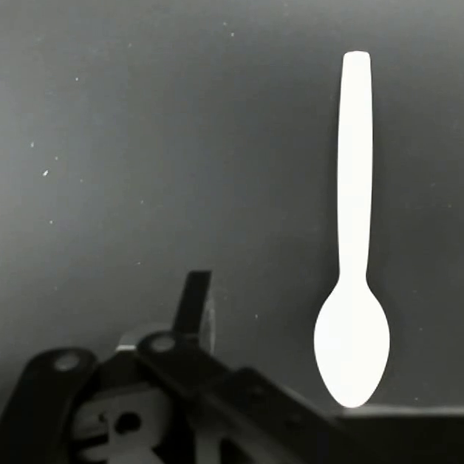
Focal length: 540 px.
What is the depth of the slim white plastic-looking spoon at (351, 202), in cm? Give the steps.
Real size ≈ 14.5 cm
Edges: (351, 52), (351, 406)
Apparent size = 406 - 52 = 354 px
Distance from the camera = focal length * real size / apparent size = 540 * 14.5 / 354 = 22.1 cm
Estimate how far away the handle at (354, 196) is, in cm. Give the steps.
Real size ≈ 9.0 cm
Edges: (353, 276), (356, 51)
Apparent size = sqrt((356 - 353)^2 + (276 - 51)^2) = 225 px
Distance from the camera = focal length * real size / apparent size = 540 * 9.0 / 225 = 21.6 cm
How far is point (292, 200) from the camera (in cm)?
22.8
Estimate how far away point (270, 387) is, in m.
0.093
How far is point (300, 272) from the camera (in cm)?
23.5
